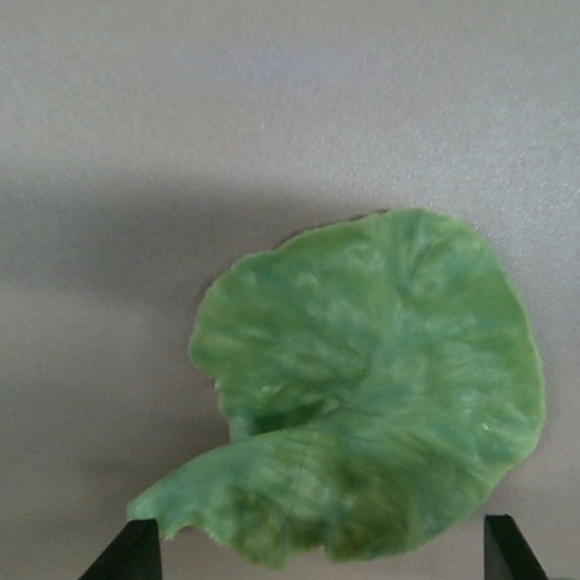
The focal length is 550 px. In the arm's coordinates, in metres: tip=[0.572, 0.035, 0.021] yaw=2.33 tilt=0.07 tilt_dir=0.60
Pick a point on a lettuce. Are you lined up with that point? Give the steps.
Lettuce: at (366, 349)
Where the gripper would land: (323, 525)
Gap right in the picture ≈ 0.014 m
Gap up in the picture ≈ 0.049 m
Picture right, in the arm's axes = (cos(yaw), sin(yaw)) = (cos(2.33), sin(2.33)) = (-0.688, 0.725)
Picture up, in the arm's axes = (-sin(yaw), cos(yaw)) = (-0.725, -0.688)
Move = gap right × picture right + gap up × picture up = 0.014 × (-0.688, 0.725) + 0.049 × (-0.725, -0.688) = (-0.045, -0.024) m
Goal = tip + move = (0.572, 0.035) + (-0.045, -0.024) = (0.527, 0.011) m
Length of the move = √((-0.045)² + (-0.024)²) = 0.051 m
Lined up (within 0.02 m)? 0.051 ≥ 0.02, so no
